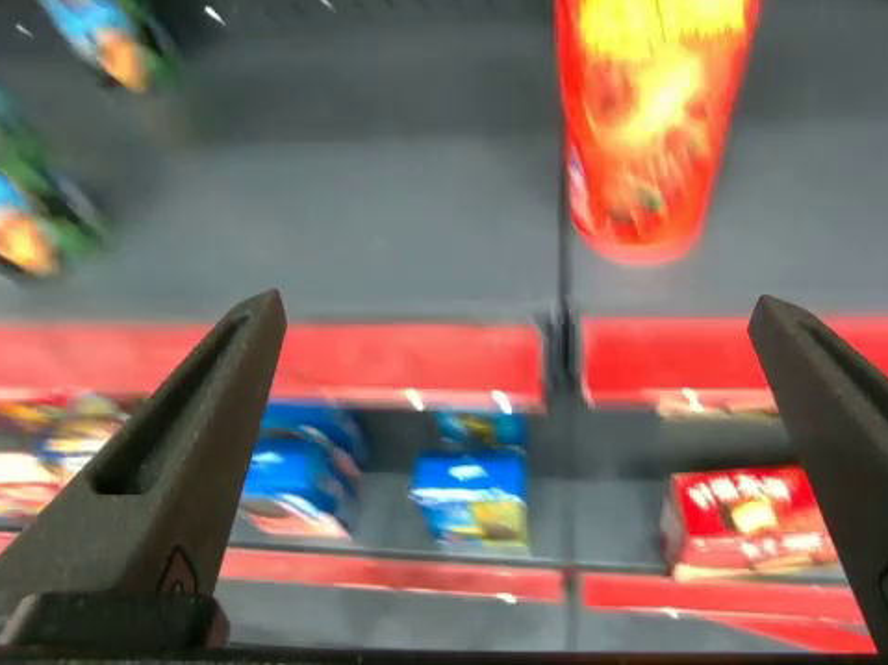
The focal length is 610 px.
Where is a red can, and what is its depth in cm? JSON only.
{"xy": [653, 52], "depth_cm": 23.1}
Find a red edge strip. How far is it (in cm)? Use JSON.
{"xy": [356, 362], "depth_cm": 31.6}
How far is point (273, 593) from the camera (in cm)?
86.4
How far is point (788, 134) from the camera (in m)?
0.354
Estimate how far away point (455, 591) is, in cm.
66.6
